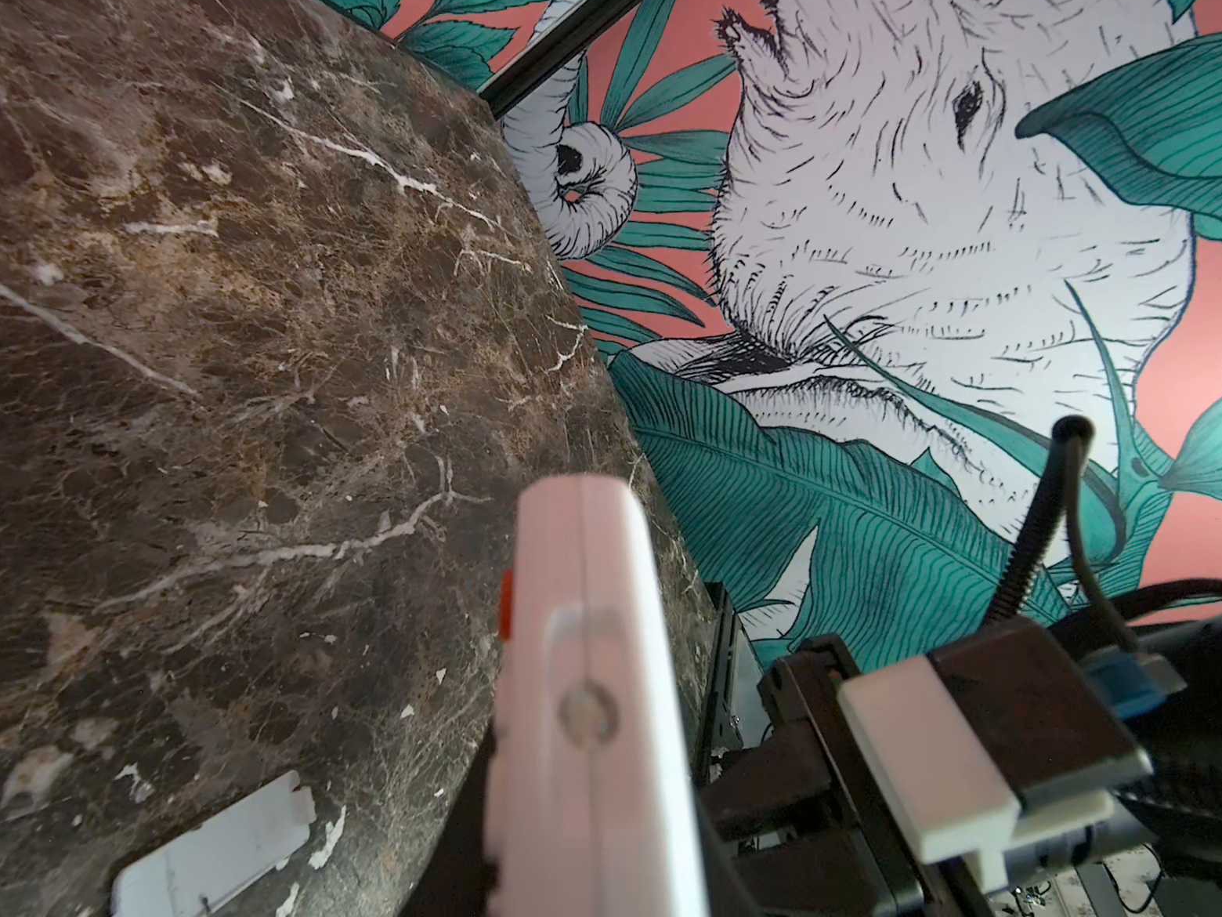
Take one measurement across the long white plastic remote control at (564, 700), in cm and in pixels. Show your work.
True size ≈ 2.2 cm
Endpoints: (496, 705), (675, 693)
Apparent size = √((675 − 496)² + (705 − 693)²) = 179 px
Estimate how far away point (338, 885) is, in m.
0.061
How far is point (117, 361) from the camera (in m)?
0.208
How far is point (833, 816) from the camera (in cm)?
16.3
